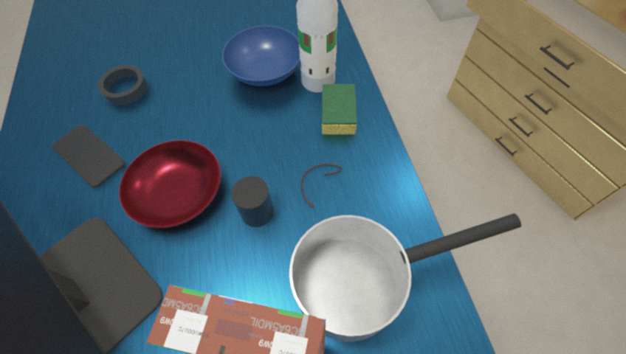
How much farther from the camera is the phone at pixel 88,155 than the pot at pixel 365,271? (in inches)
4.9 in
If you measured from the camera, would the point at 94,147 or the cylinder at pixel 252,200 be closer?
The cylinder at pixel 252,200
Is the point at 78,351 set back farther from the camera than the point at 227,189? (yes/no)
No
